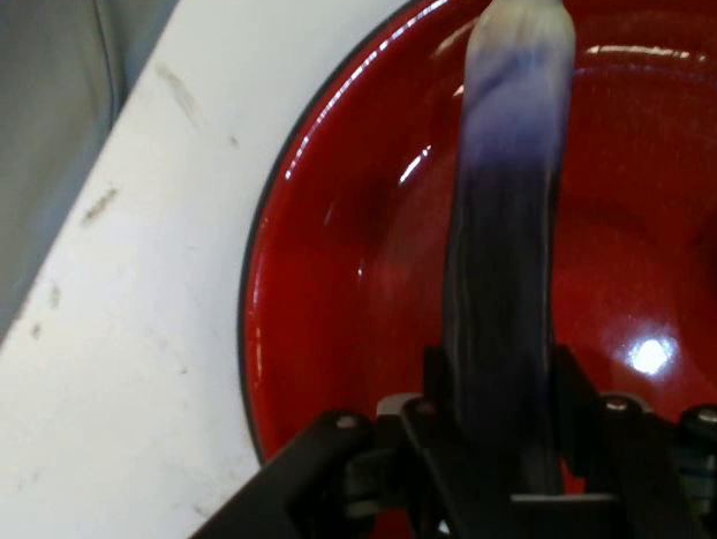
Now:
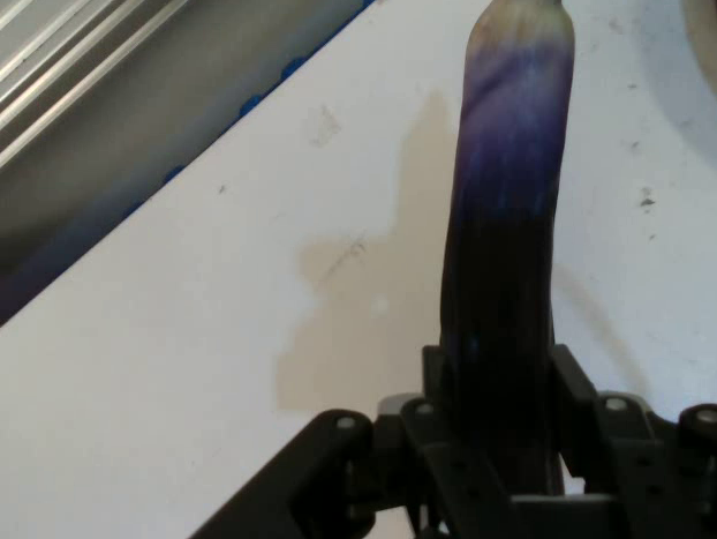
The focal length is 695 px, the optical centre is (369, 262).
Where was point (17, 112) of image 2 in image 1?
out of view
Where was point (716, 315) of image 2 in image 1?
out of view
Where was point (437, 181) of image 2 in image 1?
out of view
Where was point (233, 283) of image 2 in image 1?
out of view
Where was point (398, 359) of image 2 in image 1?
out of view
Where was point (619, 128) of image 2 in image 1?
out of view
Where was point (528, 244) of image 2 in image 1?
moved
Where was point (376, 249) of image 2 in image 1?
out of view
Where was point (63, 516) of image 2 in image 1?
out of view
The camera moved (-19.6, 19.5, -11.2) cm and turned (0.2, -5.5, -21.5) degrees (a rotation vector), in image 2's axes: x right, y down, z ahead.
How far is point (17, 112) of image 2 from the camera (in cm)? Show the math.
Same point in image 1: out of view, so can't triangulate
Depth ≈ 49.5 cm
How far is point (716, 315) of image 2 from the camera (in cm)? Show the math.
Same point in image 1: out of view, so can't triangulate
Depth ≈ 34.1 cm
